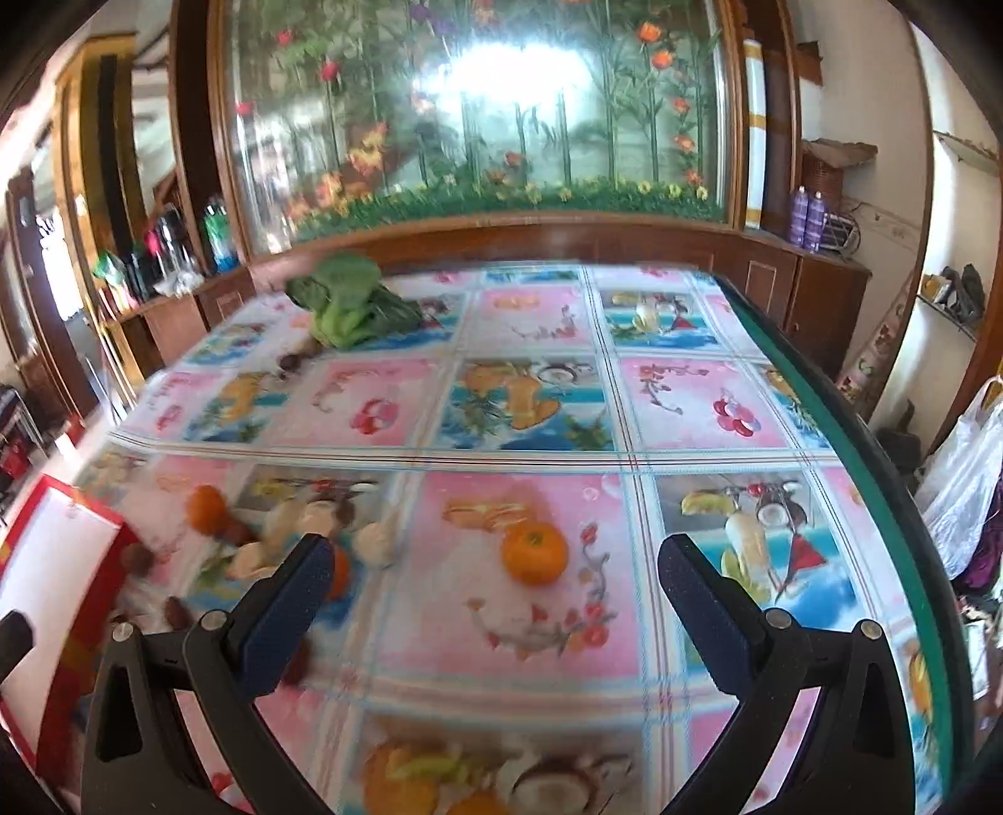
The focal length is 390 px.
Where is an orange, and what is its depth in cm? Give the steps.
Position in the image: (534, 547)
Endpoints: (501, 552), (568, 552)
Span in the image = 568 - 501 = 67 px
Actual span: about 3.0 cm
Distance = focal length * actual span / span in the image = 390 * 3.0 / 67 = 17.5 cm
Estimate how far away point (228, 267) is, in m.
1.086
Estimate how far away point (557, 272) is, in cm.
46.1
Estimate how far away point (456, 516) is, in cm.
20.8
